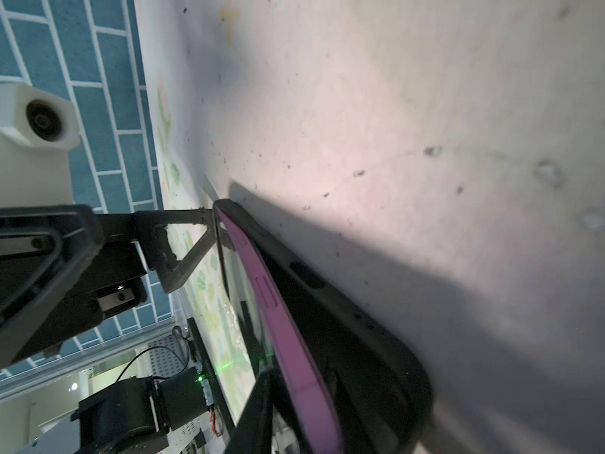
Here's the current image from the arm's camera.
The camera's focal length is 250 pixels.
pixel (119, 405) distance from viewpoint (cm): 29.1
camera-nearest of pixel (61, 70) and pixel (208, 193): pixel (208, 193)
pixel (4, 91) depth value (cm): 12.5
